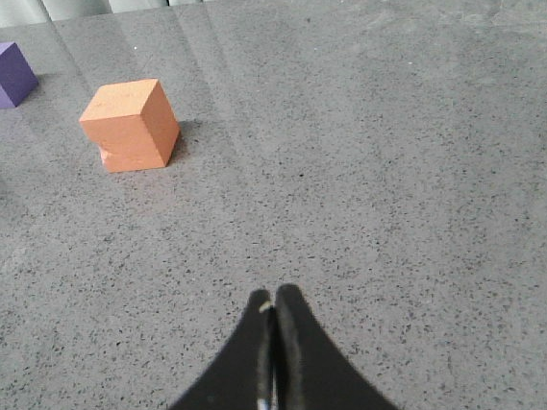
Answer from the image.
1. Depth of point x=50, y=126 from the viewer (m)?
0.545 m
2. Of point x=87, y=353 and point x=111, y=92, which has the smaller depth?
point x=87, y=353
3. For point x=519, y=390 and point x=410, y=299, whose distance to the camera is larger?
point x=410, y=299
